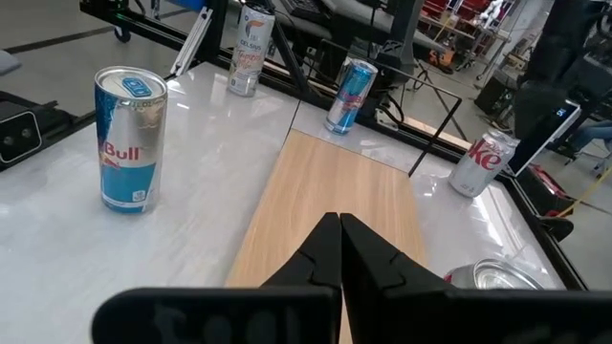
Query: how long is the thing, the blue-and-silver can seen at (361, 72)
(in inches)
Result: roughly 5.7 inches
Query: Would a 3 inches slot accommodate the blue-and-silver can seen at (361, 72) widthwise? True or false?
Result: true
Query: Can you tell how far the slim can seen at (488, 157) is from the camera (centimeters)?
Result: roughly 55.4 centimeters
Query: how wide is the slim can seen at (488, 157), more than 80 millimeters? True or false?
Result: false
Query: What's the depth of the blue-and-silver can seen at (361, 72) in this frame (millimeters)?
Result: roughly 535 millimeters
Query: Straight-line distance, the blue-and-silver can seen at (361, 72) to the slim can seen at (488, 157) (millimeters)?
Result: roughly 274 millimeters
